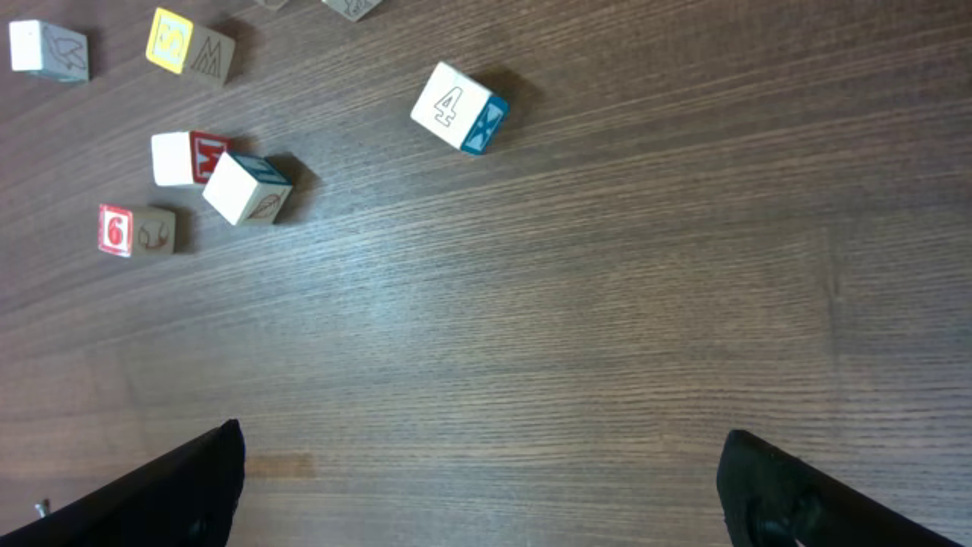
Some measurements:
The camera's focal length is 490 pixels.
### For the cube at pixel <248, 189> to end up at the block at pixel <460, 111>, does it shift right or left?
right

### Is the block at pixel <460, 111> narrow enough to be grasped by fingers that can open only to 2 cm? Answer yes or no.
no

